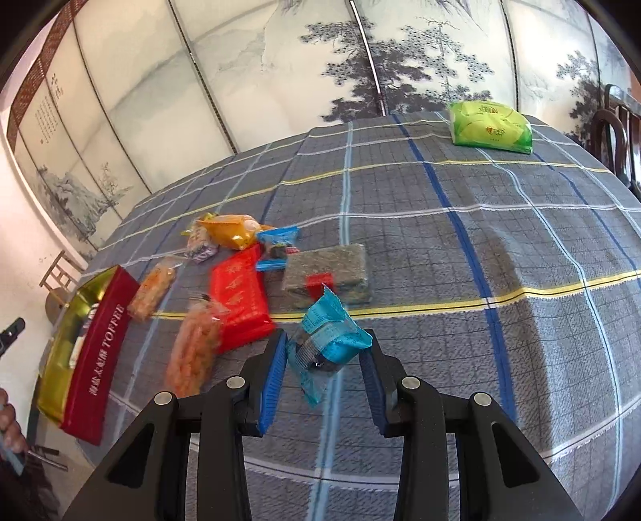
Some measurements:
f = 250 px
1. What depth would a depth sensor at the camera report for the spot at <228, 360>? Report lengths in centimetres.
about 17.0cm
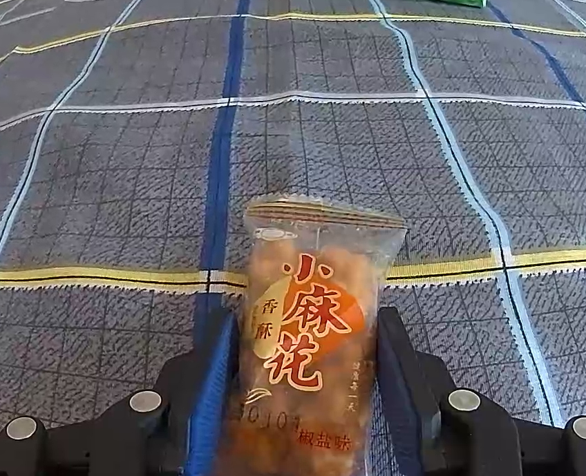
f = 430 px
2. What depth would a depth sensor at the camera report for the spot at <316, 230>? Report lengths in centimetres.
about 13.4cm
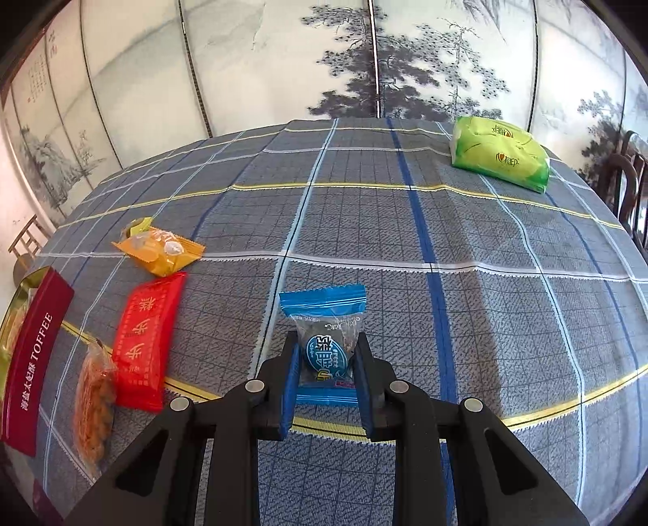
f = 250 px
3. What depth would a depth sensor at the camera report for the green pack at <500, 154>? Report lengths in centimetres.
about 21.2cm
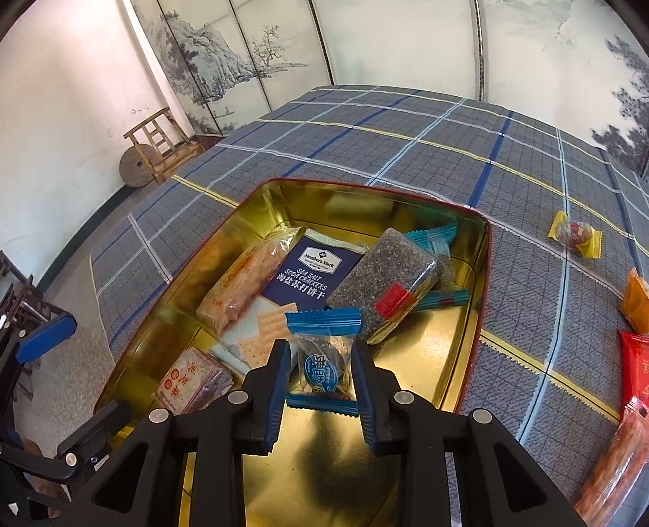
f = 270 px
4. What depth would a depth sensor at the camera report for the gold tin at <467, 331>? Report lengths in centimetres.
about 14.3cm
